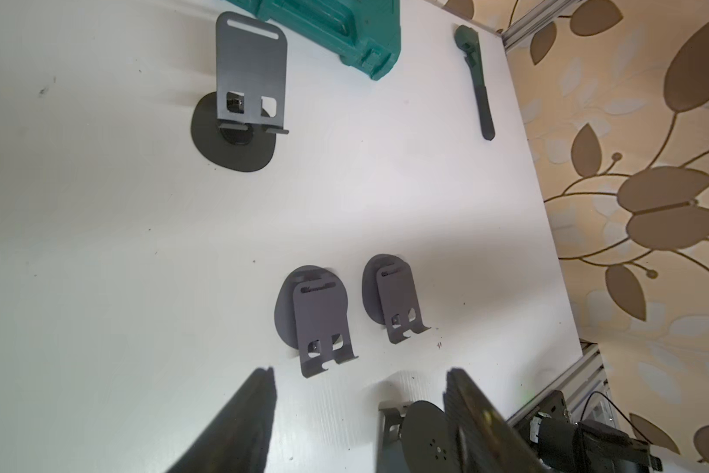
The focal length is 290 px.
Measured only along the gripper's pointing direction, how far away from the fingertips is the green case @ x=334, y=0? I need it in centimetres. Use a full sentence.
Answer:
Only counting the approach direction, the green case @ x=334, y=0 is forward of the fingertip plane by 38.0 cm.
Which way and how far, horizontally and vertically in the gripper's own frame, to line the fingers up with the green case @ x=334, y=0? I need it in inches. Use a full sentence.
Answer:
The in-plane displacement from the gripper axis to the green case @ x=334, y=0 amounts to 1.3 in to the left and 6.0 in up.
